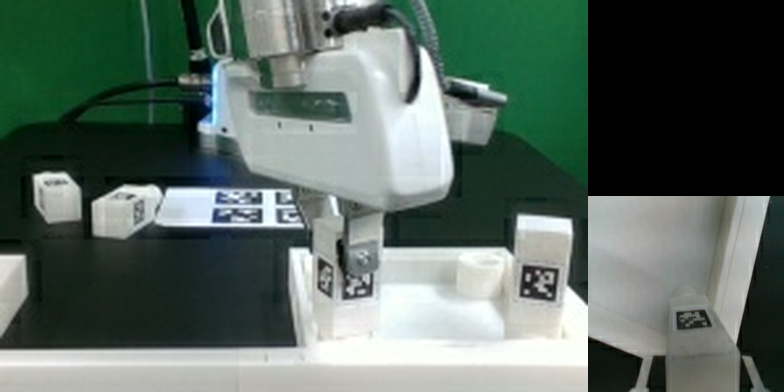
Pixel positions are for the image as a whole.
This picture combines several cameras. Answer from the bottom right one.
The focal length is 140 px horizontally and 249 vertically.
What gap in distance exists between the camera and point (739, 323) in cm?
12.6

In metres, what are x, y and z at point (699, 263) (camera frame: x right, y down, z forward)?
(0.013, -0.017, 0.143)

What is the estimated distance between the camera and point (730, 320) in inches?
4.93

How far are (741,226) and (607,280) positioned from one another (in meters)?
0.126

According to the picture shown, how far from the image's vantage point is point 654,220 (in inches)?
5.21

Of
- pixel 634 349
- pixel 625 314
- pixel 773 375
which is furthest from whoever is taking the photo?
pixel 773 375

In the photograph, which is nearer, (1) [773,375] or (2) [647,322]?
(2) [647,322]

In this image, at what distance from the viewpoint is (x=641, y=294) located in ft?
0.455

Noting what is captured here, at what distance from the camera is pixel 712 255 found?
0.473 feet

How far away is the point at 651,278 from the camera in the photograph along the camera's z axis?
0.453 ft

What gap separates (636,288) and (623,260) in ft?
0.062

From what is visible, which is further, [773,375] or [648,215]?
[773,375]

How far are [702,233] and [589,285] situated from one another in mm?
113

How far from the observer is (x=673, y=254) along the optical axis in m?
0.138

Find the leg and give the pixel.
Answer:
[695,340]

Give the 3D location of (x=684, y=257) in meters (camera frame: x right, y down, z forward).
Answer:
(-0.003, -0.020, 0.140)

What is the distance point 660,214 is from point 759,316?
0.127 metres

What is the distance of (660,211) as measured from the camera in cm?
13.2
